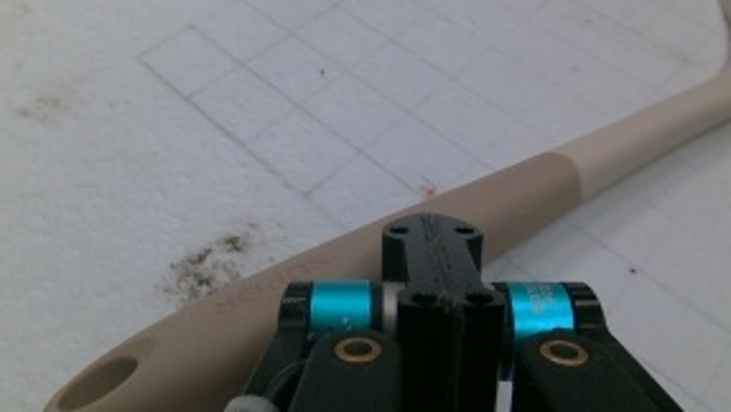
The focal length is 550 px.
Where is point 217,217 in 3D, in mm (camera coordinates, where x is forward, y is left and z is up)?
(133, 35, -3)

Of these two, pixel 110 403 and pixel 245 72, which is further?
pixel 245 72

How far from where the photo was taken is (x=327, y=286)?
8.1 cm

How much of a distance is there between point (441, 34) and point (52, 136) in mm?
115

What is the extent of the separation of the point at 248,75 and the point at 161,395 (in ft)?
0.34

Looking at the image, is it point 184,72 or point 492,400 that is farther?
point 184,72

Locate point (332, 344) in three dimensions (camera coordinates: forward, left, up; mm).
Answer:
(69, 4, -17)

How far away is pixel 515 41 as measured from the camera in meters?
0.17

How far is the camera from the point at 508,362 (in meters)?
0.07

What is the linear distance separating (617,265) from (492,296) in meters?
0.07

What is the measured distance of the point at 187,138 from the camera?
147 mm

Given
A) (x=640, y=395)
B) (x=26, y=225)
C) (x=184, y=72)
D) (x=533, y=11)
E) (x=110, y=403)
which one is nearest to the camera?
(x=640, y=395)

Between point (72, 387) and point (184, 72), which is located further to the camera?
point (184, 72)

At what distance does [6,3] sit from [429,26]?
0.13 metres

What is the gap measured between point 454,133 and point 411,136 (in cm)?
1.2

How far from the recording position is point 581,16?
18.3 centimetres

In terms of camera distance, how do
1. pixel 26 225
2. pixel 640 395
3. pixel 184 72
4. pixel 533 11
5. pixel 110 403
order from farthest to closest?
pixel 533 11 > pixel 184 72 > pixel 26 225 > pixel 110 403 > pixel 640 395

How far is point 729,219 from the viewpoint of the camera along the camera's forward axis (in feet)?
0.45

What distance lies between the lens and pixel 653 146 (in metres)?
0.14

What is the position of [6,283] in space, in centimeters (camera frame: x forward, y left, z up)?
(12.1, 7.9, -1.7)

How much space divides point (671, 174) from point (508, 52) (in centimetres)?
6.0

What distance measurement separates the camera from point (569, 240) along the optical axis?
132 mm

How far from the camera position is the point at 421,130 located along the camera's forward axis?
15.1cm
